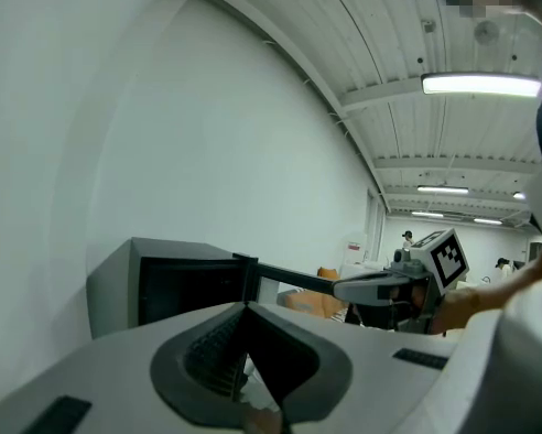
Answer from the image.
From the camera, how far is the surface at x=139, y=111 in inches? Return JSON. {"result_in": 20.7}
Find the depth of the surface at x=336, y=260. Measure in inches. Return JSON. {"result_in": 92.4}
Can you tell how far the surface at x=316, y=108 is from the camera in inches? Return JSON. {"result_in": 67.5}
